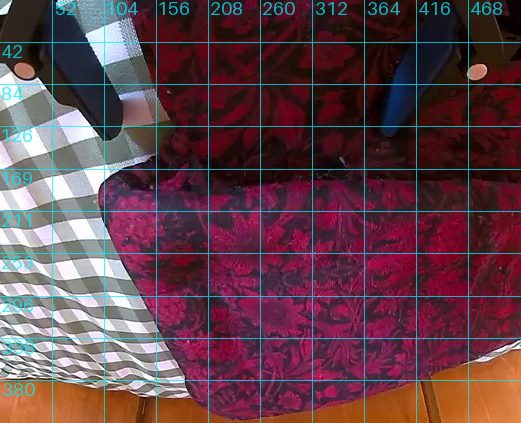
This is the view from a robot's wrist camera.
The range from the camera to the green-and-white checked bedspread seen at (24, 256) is 7.0 inches.
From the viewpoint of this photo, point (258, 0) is 3.2 inches away.
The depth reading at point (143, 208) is 4.1 inches.
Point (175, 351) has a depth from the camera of 6.0 inches.
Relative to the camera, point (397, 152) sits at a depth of 4.9 inches.
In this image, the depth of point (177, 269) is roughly 4.8 inches.
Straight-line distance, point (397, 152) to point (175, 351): 5.9 inches.
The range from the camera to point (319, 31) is 3.5 inches.
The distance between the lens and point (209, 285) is 5.2 inches.
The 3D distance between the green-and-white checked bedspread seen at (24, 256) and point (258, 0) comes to 8.7 inches.
